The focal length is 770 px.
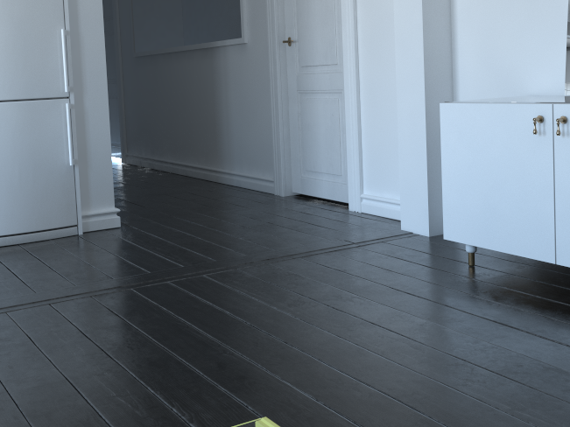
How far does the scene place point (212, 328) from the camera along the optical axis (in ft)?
9.15

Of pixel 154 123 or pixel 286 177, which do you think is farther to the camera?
pixel 154 123

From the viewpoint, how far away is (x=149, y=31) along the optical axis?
24.3 feet

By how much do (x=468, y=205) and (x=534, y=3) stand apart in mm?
1040

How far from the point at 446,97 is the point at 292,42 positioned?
168cm

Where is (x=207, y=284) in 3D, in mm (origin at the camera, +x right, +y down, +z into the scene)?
(-333, 305, 3365)

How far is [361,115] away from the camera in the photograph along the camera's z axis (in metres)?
4.80

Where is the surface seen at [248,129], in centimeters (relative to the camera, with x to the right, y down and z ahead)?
(-29, -66, 603)

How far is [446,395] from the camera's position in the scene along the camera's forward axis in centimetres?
217

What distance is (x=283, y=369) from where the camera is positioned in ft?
7.84

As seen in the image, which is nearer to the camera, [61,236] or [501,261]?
[501,261]

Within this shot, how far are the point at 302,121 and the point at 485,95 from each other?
179 cm

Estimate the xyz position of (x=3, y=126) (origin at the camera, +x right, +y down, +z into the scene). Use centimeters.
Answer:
(-157, -48, 421)

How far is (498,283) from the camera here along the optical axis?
3216mm

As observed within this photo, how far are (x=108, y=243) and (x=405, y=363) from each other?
7.62ft

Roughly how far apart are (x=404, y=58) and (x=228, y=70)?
2383 millimetres

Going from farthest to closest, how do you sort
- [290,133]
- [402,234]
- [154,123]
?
[154,123]
[290,133]
[402,234]

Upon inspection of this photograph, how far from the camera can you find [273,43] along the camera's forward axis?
18.0 ft

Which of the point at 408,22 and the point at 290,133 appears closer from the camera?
the point at 408,22

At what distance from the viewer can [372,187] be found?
4.80 meters

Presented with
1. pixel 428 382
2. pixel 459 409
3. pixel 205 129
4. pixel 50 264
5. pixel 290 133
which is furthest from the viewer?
pixel 205 129

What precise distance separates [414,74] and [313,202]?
5.09 feet

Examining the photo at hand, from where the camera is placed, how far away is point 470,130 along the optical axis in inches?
129
